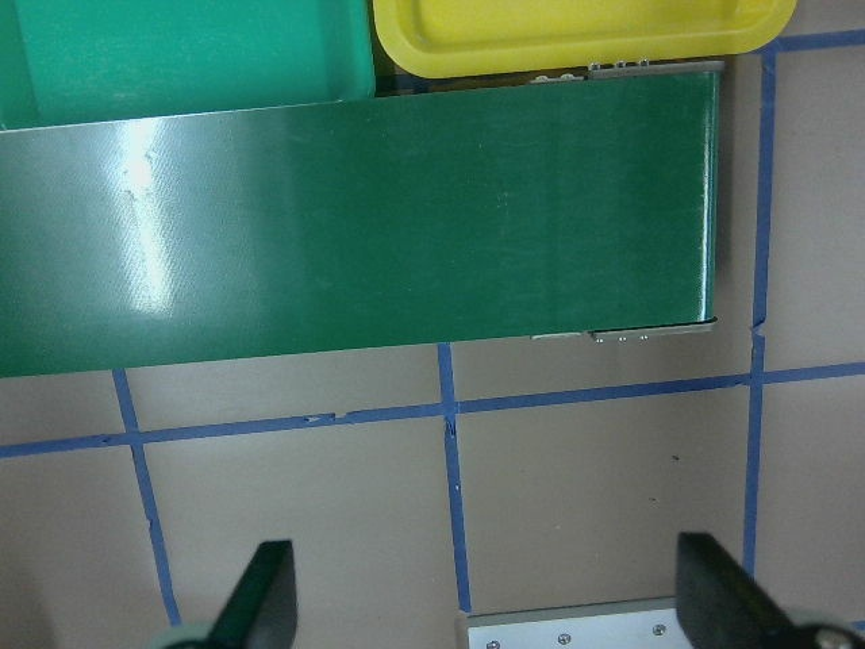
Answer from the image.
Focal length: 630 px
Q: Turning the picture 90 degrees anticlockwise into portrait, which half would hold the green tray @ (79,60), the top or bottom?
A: bottom
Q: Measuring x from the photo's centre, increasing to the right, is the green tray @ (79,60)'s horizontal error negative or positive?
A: negative
